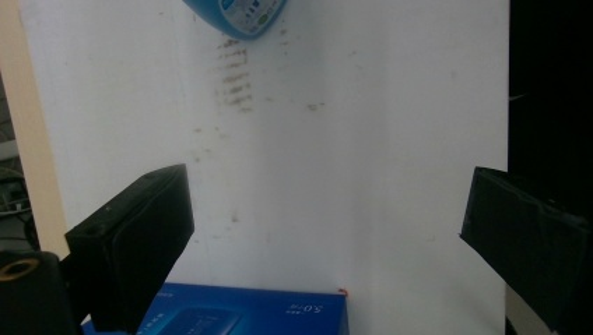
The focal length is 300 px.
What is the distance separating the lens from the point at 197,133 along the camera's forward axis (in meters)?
0.32

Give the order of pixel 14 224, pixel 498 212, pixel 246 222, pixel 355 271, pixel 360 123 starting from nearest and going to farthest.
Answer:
1. pixel 498 212
2. pixel 360 123
3. pixel 355 271
4. pixel 246 222
5. pixel 14 224

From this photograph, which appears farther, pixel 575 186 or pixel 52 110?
pixel 52 110

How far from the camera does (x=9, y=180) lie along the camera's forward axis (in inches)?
48.48

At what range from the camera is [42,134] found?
380mm

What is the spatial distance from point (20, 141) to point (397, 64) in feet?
1.54

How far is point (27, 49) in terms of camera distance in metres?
0.37

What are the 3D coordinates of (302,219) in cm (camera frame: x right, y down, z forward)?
(0.6, 5.2, 30.7)

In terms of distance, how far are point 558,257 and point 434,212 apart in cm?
22.4

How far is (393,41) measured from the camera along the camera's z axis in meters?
0.26

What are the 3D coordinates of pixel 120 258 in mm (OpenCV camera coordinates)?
(-37, 19, 64)

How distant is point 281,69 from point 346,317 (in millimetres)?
251

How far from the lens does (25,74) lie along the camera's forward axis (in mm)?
374

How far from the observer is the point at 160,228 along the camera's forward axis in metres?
0.08

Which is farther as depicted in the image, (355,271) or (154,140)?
(154,140)

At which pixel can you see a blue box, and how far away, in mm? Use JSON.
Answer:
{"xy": [238, 310], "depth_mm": 299}

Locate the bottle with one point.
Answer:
(238, 14)

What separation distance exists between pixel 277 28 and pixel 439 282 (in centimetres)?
28.2

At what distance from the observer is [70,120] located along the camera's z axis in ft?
1.19
